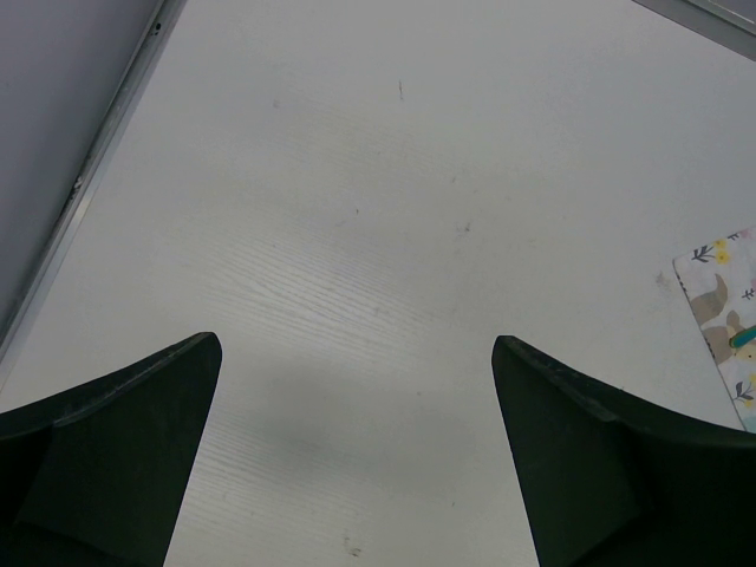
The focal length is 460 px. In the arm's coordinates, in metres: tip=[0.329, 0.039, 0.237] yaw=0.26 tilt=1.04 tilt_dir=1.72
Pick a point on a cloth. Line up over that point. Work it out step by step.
Cloth: pixel (722, 307)
Where the gripper would land: (315, 353)
Gap right in the picture: about 0.375 m
Gap up in the picture: about 0.045 m
Picture right, in the arm's axes = (cos(yaw), sin(yaw)) = (cos(0.26), sin(0.26)) = (0.966, 0.257)
Picture up, in the arm's axes = (-sin(yaw), cos(yaw)) = (-0.257, 0.966)
Move = gap right * picture right + gap up * picture up = 0.375 * (0.966, 0.257) + 0.045 * (-0.257, 0.966) = (0.351, 0.140) m
Target = tip + move = (0.329, 0.039) + (0.351, 0.140) = (0.680, 0.179) m
Length of the move = sqrt(0.351^2 + 0.140^2) = 0.378 m
Lined up before the move (within 0.02 m)? 0.378 >= 0.02, so no
